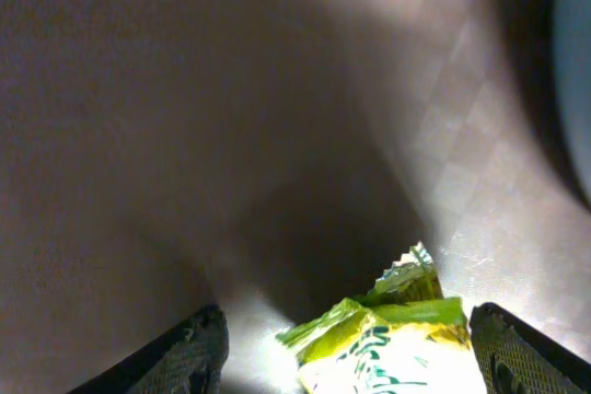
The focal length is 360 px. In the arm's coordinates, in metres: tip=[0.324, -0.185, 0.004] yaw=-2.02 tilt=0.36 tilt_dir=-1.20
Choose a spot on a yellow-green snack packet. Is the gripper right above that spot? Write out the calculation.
Yellow-green snack packet: pixel (391, 342)
Where the gripper would land: (344, 323)
Error right in the image ~ 0.011 m
Error up in the image ~ -0.002 m
Image right, in the arm's axes = (cos(yaw), sin(yaw)) = (cos(-2.02), sin(-2.02)) = (-0.434, -0.901)
Image up, in the arm's axes = (-sin(yaw), cos(yaw)) = (0.901, -0.434)
Move = error right * image right + error up * image up = 0.011 * (-0.434, -0.901) + (-0.002) * (0.901, -0.434) = (-0.007, -0.009) m
Target = tip + move = (0.324, -0.185) + (-0.007, -0.009) = (0.317, -0.194) m
Length of the move = sqrt((-0.007)**2 + (-0.009)**2) = 0.011 m
Lined up (within 0.02 m)? 0.011 < 0.02, so yes
